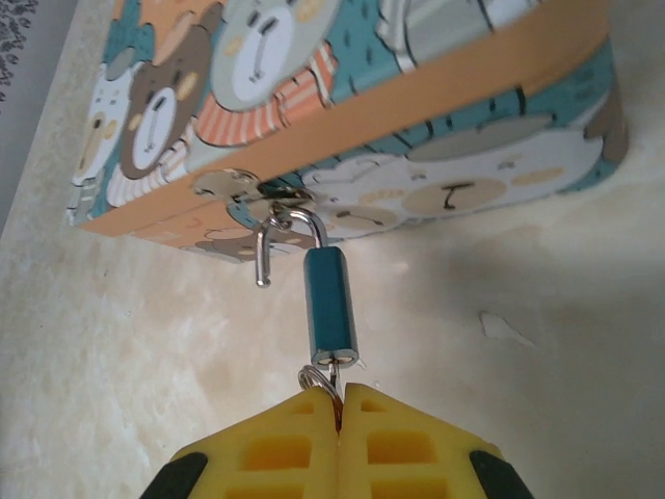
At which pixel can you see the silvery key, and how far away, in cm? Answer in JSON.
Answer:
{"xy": [337, 371], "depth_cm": 9.3}

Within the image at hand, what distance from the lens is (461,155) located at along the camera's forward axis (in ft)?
0.304

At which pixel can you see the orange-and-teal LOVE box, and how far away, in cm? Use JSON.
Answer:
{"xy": [343, 99], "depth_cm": 7.5}

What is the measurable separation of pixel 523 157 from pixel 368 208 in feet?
0.152

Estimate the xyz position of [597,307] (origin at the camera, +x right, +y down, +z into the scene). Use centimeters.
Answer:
(6.7, 1.3, 10.2)

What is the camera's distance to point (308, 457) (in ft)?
0.222

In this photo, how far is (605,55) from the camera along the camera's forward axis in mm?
68

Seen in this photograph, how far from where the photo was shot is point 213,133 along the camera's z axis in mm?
98

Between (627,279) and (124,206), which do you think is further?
(124,206)

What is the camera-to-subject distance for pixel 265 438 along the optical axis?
71mm

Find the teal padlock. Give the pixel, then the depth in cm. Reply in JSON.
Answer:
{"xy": [331, 307], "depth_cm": 9.1}

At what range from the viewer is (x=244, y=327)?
0.608 ft

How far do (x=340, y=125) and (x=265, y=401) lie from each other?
0.124 metres

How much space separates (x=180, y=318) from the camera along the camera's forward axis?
0.221m

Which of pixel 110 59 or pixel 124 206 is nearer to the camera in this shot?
pixel 124 206

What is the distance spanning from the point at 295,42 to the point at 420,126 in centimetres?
3.2

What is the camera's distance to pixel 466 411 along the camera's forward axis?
116 mm

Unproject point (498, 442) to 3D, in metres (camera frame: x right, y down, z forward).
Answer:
(0.044, 0.050, 0.109)

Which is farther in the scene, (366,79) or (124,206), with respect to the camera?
(124,206)

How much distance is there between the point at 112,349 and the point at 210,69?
221mm
